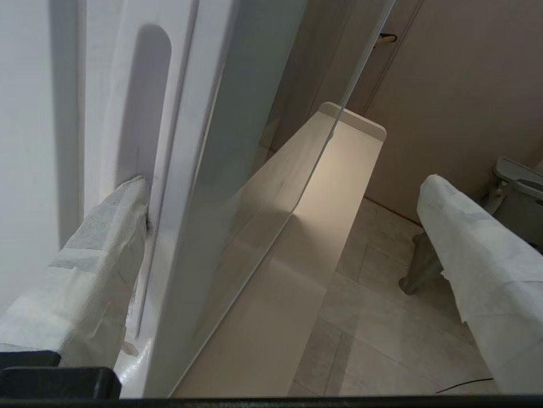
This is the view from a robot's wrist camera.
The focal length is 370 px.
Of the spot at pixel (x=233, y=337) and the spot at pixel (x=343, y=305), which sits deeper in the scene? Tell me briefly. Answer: The spot at pixel (x=343, y=305), it's more distant.
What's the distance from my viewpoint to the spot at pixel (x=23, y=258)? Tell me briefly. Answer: Close to 6.1 in.
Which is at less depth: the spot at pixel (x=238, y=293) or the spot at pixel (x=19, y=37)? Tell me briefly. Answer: I'd say the spot at pixel (x=19, y=37).
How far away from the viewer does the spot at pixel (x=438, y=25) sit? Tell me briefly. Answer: Maybe 64.8 in.
